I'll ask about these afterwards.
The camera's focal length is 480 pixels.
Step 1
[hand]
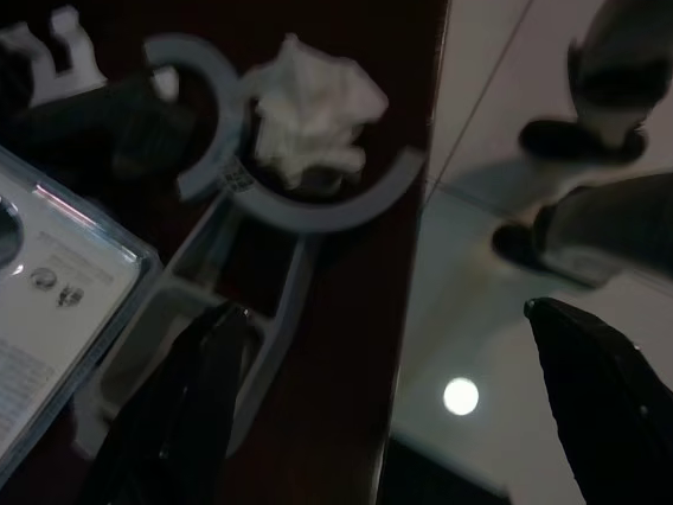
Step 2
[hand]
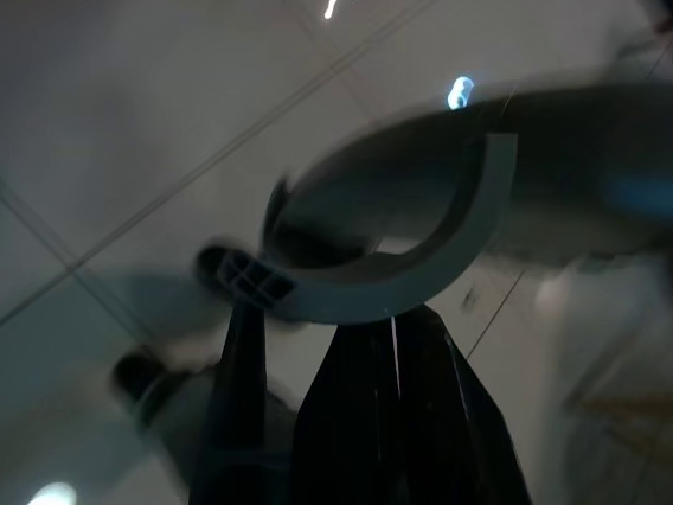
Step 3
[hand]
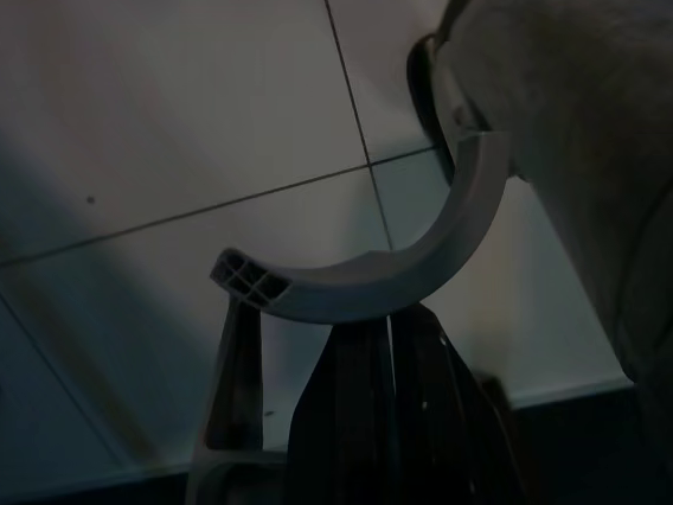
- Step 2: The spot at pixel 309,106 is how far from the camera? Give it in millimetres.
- 879 millimeters.
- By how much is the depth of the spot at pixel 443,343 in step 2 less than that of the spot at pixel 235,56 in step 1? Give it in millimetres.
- 109 millimeters.
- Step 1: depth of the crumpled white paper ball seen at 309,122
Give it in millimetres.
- 152 millimeters.
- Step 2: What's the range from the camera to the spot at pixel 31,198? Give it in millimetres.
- 628 millimeters.
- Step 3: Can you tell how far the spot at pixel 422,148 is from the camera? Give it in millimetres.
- 614 millimeters.
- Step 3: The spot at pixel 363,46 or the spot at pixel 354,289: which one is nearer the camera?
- The spot at pixel 354,289.
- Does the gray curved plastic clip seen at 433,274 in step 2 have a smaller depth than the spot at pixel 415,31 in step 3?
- Yes.
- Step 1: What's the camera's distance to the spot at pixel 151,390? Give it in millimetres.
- 77 millimeters.
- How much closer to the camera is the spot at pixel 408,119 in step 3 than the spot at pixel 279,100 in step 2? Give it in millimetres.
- 254 millimeters.
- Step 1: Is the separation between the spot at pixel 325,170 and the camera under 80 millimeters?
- No.
